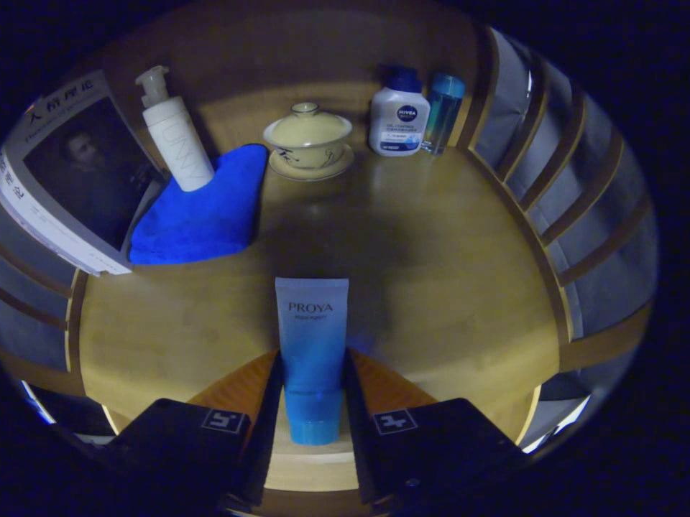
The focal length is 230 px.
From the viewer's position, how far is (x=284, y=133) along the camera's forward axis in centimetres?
16.1

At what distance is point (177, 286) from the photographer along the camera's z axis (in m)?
0.16

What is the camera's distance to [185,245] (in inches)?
6.37

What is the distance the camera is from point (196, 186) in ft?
0.65

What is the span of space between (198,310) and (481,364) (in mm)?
227

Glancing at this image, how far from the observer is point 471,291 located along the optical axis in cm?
16.7

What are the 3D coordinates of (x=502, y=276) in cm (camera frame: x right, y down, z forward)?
(14.6, 1.8, 17.4)

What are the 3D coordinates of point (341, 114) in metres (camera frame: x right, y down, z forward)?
(0.001, -0.181, 0.206)

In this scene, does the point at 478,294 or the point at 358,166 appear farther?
the point at 358,166

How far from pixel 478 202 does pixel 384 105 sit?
15.1 cm

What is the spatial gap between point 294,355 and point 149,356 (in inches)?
5.50

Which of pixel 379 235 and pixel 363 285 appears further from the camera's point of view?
pixel 379 235

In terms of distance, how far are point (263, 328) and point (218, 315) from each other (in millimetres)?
38

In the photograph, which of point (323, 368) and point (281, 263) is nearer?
point (323, 368)

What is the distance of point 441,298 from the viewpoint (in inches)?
6.46

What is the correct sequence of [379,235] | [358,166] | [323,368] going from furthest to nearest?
[358,166] > [379,235] > [323,368]

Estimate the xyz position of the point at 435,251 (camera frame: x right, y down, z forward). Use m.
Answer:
(0.076, -0.007, 0.184)

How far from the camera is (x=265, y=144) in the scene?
227 millimetres

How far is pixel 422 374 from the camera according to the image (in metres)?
0.14

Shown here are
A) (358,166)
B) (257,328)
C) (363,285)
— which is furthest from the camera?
(358,166)

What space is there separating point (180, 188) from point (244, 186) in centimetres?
8.6

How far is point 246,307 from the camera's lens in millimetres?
154

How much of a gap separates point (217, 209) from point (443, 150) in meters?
0.28
